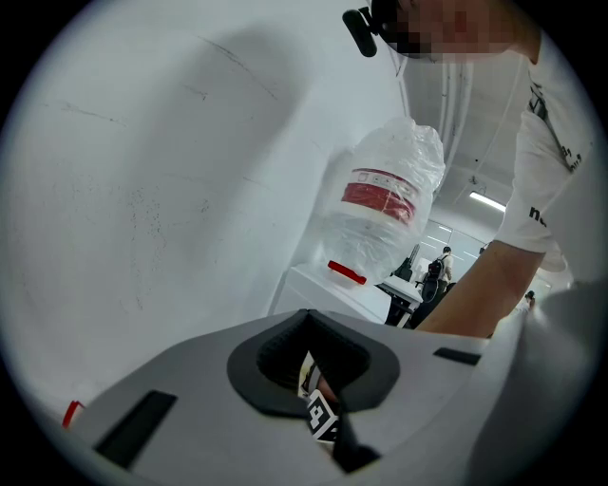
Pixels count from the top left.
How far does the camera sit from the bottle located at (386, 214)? 28.0 cm
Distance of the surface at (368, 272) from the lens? 30.2 cm
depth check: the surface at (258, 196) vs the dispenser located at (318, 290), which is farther the dispenser located at (318, 290)
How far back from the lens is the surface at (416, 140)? 23.8 cm
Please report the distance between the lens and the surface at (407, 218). 27.6 cm
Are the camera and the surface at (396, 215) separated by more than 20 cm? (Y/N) Y
